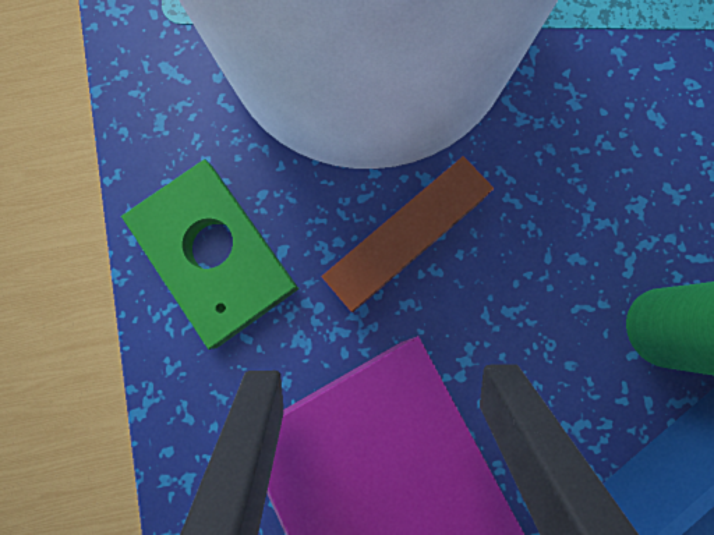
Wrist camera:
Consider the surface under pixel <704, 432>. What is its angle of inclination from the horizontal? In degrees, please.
90
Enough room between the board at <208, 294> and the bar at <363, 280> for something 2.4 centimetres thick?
no
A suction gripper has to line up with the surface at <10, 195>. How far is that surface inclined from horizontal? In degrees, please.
0
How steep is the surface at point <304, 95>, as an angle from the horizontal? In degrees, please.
89
